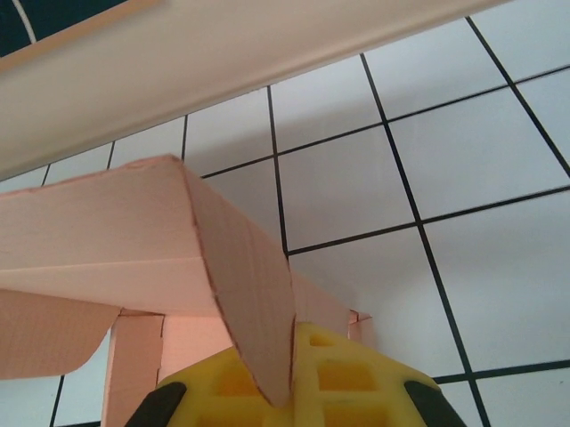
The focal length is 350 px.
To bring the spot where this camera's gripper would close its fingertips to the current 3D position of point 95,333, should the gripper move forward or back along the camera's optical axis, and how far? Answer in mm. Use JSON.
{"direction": "forward", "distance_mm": 89}

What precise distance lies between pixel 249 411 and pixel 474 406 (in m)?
0.184

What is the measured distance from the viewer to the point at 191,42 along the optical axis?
360 mm

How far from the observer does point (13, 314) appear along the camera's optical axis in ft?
0.489

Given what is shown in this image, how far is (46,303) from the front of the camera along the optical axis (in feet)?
0.523

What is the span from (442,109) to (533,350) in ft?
0.614

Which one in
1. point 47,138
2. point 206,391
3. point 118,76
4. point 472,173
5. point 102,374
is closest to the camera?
point 206,391

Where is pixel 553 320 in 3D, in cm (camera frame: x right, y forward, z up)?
(15.0, 19.5, -5.8)

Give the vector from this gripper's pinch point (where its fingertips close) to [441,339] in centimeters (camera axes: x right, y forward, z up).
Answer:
(9.1, 11.5, -3.9)

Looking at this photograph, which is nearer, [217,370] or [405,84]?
[217,370]

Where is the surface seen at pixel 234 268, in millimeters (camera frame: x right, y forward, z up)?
(-9, 61, -9)

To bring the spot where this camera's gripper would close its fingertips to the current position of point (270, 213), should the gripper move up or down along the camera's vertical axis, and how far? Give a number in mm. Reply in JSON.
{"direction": "up", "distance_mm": 38}

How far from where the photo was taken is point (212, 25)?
1.139 feet

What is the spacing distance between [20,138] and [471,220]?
52.5cm

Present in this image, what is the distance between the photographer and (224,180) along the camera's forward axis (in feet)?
1.081

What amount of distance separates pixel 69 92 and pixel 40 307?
334 mm

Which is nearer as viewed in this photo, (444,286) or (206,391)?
(206,391)

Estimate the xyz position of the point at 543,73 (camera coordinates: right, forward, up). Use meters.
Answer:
(0.202, 0.272, 0.113)

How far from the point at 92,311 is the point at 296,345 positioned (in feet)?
0.476

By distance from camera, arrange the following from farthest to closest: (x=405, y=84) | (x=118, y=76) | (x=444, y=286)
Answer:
(x=118, y=76) > (x=405, y=84) > (x=444, y=286)

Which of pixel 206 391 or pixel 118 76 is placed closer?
pixel 206 391

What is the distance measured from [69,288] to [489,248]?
0.235 metres

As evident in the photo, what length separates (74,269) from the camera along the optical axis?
0.365 ft

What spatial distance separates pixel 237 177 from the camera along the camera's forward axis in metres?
0.325

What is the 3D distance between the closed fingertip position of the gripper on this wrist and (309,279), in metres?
0.162

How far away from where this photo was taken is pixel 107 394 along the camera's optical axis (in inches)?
8.05

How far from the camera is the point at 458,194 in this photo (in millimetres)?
248
